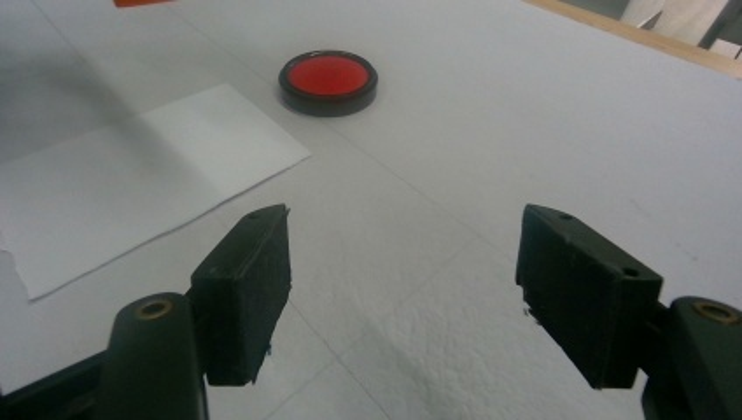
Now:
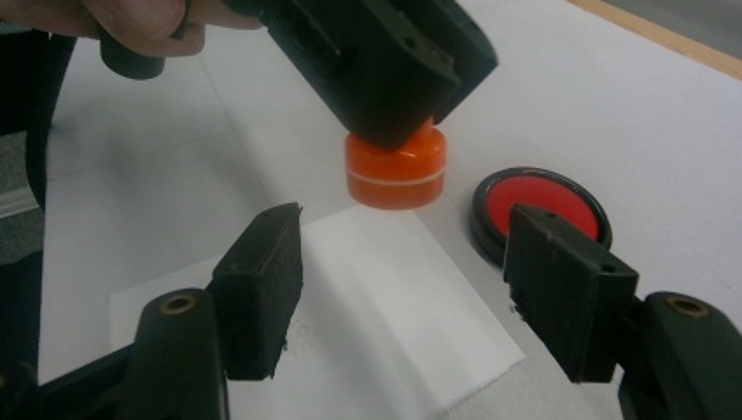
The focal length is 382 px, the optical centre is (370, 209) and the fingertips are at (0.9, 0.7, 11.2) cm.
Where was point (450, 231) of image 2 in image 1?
[262, 97]
